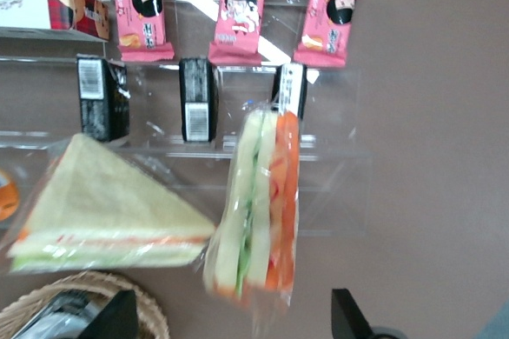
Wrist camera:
What is the forward (approach-axis) distance from the jaw tips to the black snack pack @ (102, 79)?
=> Close to 15.0 centimeters.
What left-right and up-down translation of the end effector aligns it with the black snack pack @ (102, 79), leaving depth alone?
=> 12.6 centimeters to the left and 12.0 centimeters up, roughly.
